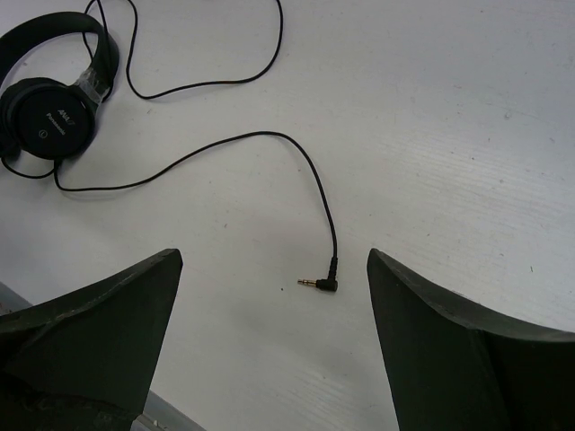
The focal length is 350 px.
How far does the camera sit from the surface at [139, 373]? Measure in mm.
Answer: Estimated at 112 millimetres.
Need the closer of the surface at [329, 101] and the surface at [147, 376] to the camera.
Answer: Pretty sure it's the surface at [147, 376].
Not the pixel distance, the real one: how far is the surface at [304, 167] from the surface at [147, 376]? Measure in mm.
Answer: They're about 192 millimetres apart.
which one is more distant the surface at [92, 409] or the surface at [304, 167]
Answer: The surface at [304, 167] is farther.
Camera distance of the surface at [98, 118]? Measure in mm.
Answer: Approximately 347 millimetres.
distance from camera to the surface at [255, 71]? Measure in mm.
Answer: Somewhere near 311 millimetres.
